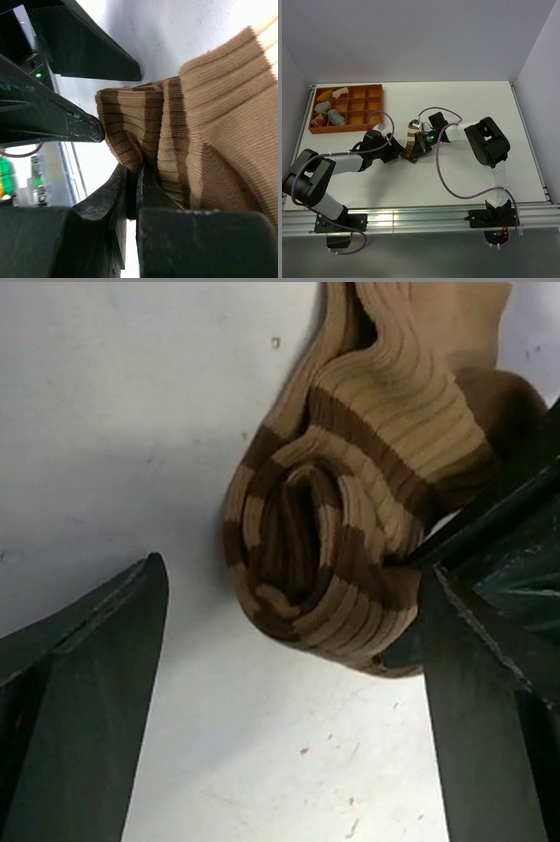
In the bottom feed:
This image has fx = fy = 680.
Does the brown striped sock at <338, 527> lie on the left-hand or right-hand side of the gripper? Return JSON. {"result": "right"}
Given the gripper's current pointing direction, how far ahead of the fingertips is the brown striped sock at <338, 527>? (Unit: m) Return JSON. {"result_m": 0.013}
